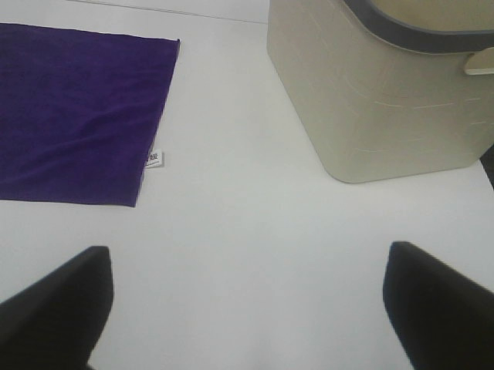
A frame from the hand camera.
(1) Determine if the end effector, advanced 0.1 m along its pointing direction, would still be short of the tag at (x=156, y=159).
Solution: yes
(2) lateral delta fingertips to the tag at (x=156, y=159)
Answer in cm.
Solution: 10.1 cm left
